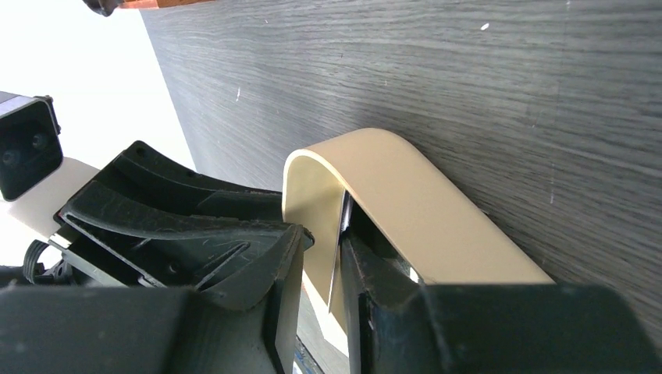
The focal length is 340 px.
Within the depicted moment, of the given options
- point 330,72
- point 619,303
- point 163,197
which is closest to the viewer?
point 619,303

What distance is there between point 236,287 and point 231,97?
29.4 cm

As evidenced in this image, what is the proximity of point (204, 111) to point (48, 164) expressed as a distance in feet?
0.986

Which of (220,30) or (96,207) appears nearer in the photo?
(96,207)

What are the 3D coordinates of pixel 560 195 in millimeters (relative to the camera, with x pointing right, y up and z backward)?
(70, -1, -100)

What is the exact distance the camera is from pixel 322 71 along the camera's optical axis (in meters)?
0.182

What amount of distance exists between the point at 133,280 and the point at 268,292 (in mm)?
147

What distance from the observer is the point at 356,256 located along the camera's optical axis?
102 mm

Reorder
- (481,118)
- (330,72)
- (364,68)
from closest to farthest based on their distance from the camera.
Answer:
1. (481,118)
2. (364,68)
3. (330,72)

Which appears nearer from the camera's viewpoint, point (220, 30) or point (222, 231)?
point (222, 231)

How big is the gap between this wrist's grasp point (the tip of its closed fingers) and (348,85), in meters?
0.075

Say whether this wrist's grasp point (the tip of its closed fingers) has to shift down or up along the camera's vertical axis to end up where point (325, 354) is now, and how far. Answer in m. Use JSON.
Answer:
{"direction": "down", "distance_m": 0.187}

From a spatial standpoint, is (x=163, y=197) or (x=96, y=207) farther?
(x=163, y=197)

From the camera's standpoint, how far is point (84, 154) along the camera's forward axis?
2.255 ft

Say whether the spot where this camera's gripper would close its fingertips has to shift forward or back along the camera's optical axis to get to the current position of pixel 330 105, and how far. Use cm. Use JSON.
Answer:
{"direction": "forward", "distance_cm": 3.8}

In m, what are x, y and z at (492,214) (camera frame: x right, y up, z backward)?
(0.061, -0.009, -0.124)

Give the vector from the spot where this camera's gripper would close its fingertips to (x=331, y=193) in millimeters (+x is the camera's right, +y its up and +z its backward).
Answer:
(5, 17, -29)

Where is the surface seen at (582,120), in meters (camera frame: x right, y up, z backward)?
(0.067, 0.019, -0.088)

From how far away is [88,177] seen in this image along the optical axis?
194 mm

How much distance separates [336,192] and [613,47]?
0.123m

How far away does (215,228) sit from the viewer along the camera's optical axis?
178 mm

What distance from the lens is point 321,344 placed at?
414 millimetres

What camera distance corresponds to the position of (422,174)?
0.115m

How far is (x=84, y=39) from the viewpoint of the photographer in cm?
61.6

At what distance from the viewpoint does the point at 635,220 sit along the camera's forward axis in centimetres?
8.7

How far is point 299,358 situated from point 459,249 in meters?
0.537

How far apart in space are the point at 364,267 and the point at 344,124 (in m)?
0.107
